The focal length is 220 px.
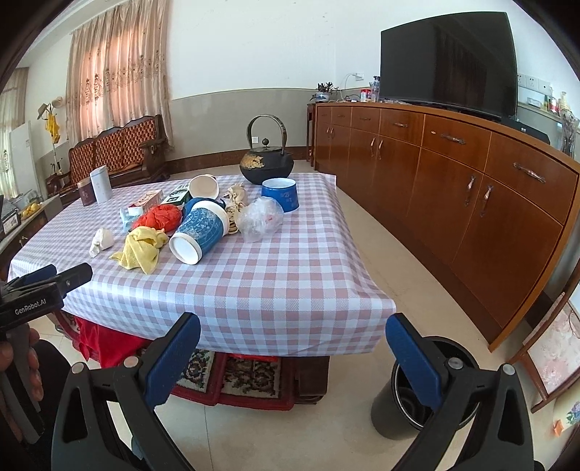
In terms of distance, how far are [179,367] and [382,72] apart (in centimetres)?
201.4

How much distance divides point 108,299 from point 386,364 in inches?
29.50

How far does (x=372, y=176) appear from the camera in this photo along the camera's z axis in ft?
4.393

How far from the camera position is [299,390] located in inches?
16.67

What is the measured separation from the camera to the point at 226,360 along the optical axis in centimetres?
51.3

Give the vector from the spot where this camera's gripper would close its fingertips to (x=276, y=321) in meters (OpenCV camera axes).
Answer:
(-0.020, 0.050, 0.128)

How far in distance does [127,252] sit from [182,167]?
2.700m

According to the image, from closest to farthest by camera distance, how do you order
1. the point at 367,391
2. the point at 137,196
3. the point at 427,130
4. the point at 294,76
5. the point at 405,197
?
the point at 367,391
the point at 137,196
the point at 427,130
the point at 405,197
the point at 294,76

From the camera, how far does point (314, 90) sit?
2.262 meters

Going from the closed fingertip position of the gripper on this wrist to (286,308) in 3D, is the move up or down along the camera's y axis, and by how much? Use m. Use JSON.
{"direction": "down", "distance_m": 0.031}

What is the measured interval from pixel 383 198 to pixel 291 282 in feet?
3.923

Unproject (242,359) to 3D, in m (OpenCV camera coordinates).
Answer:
(-0.134, 0.293, 0.534)

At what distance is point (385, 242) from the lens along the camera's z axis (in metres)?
1.178

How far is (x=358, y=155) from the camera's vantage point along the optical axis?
1.448m

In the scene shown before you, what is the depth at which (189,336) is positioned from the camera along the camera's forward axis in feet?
0.306

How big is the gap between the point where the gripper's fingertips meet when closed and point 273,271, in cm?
16.6

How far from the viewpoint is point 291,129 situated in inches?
99.69

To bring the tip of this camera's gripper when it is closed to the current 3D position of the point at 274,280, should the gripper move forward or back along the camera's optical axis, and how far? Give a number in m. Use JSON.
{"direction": "forward", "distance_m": 0.148}

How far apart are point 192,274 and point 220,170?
97.86 inches

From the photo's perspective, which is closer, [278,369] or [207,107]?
[278,369]

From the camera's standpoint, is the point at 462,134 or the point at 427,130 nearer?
the point at 462,134

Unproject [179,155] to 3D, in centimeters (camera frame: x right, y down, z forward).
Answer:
(-142.8, -119.7, 237.9)

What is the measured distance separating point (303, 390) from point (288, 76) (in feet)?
9.746

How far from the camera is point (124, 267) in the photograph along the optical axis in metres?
0.287

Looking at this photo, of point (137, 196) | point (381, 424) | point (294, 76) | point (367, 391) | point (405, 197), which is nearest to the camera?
point (381, 424)

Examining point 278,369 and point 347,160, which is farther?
point 347,160

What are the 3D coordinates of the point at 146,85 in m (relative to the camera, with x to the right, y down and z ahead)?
(-1.786, -2.005, 1.698)
